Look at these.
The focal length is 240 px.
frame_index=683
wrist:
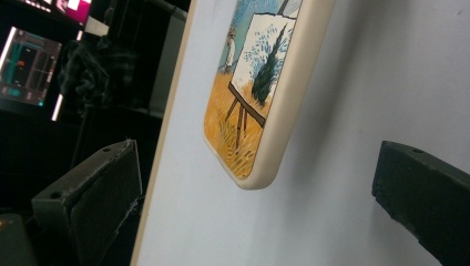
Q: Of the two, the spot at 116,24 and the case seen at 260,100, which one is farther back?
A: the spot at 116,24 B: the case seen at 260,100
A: A: the spot at 116,24
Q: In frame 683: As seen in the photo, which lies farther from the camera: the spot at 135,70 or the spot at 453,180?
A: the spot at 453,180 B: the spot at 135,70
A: B: the spot at 135,70
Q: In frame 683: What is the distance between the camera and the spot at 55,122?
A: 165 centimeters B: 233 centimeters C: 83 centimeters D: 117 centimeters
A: D: 117 centimeters
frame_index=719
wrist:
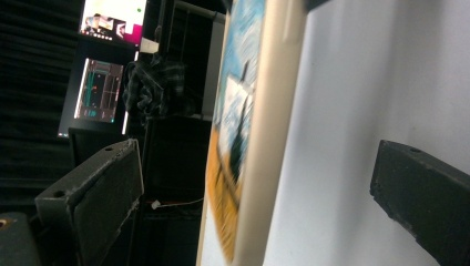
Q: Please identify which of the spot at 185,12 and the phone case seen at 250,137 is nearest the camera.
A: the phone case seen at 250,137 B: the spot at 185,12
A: A: the phone case seen at 250,137
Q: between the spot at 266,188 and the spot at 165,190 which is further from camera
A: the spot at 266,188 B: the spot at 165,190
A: B: the spot at 165,190
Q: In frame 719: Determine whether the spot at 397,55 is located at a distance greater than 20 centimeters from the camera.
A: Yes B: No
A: B: No
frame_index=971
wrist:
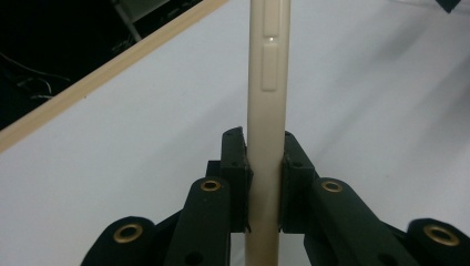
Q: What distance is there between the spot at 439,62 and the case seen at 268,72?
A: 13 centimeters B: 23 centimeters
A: B: 23 centimeters
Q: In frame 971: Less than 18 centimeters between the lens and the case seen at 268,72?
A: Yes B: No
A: A: Yes
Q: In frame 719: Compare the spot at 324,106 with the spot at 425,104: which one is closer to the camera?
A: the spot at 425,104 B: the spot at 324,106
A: A: the spot at 425,104
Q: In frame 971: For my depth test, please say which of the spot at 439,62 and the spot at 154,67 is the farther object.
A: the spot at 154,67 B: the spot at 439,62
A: A: the spot at 154,67
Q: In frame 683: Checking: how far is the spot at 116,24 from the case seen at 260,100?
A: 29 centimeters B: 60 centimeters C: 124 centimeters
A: C: 124 centimeters
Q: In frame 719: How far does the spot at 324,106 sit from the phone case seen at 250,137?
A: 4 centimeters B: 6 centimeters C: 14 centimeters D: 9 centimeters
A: C: 14 centimeters
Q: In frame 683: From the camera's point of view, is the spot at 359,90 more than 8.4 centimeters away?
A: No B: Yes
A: B: Yes
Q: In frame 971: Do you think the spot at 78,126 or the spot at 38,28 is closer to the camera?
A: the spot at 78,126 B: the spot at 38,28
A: A: the spot at 78,126
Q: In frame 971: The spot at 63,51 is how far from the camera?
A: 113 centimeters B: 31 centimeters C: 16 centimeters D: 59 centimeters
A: A: 113 centimeters
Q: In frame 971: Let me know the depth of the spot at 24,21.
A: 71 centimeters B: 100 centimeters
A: B: 100 centimeters
